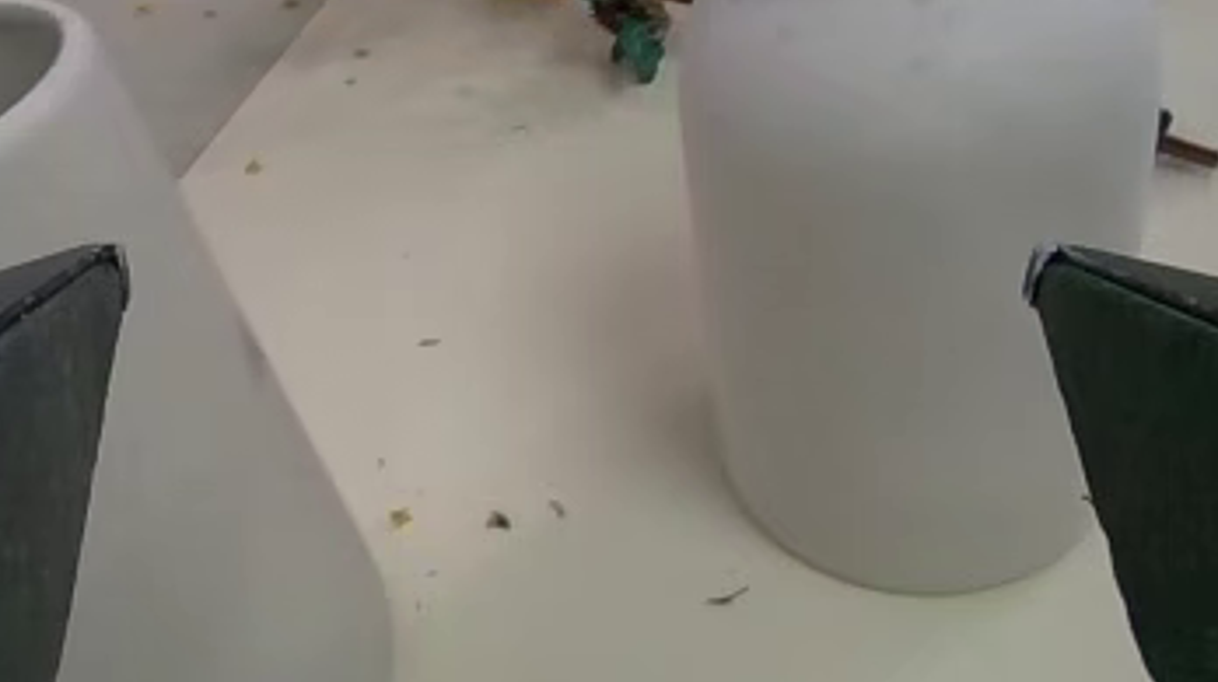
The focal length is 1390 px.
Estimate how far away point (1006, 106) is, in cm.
20.2
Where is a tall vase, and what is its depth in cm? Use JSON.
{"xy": [918, 54], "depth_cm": 20.2}
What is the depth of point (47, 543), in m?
0.086
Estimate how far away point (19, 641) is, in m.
0.081
